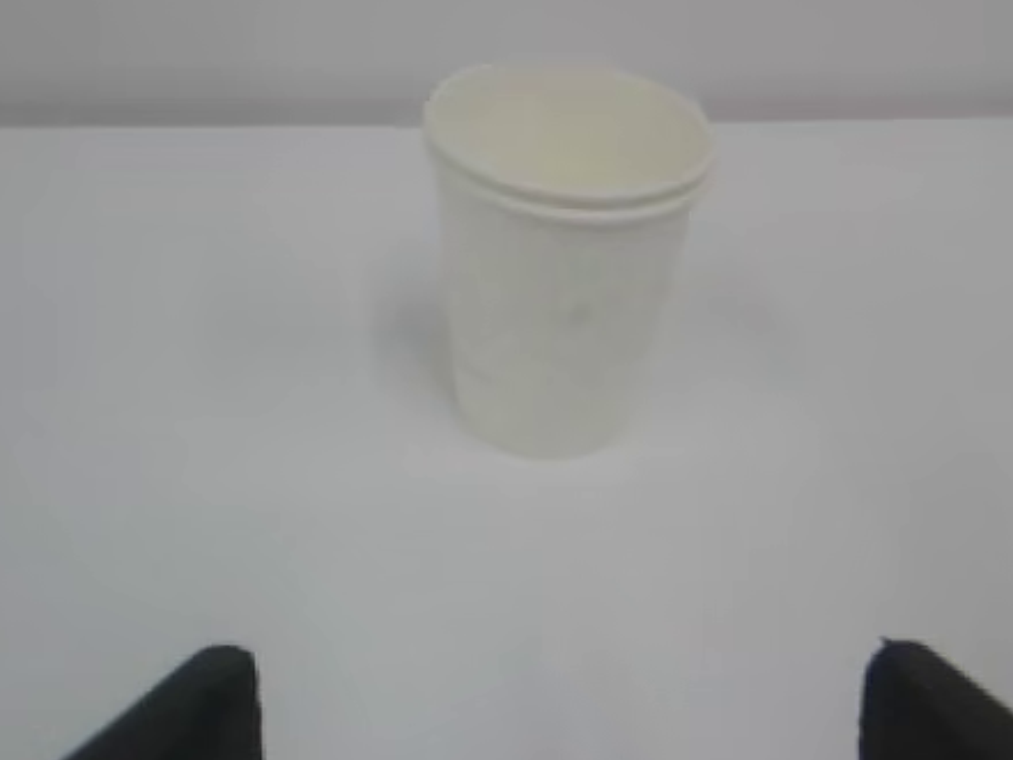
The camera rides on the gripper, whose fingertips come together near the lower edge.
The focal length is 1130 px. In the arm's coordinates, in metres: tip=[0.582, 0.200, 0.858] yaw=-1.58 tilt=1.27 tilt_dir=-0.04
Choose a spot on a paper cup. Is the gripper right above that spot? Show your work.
Paper cup: pixel (566, 262)
Going straight down, the gripper lands: below the image
Offset right in the image: about 0.007 m
Offset up in the image: about 0.162 m
Image right, in the arm's axes = (cos(yaw), sin(yaw)) = (cos(-1.58), sin(-1.58)) = (-0.009, -1.000)
Image up, in the arm's axes = (-sin(yaw), cos(yaw)) = (1.000, -0.009)
Move = offset right * image right + offset up * image up = 0.007 * (-0.009, -1.000) + 0.162 * (1.000, -0.009) = (0.162, -0.008) m
Goal = tip + move = (0.582, 0.200) + (0.162, -0.008) = (0.744, 0.192) m
Length of the move = sqrt(0.162^2 + (-0.008)^2) = 0.162 m
Lined up (within 0.02 m)? 0.162 >= 0.02, so no
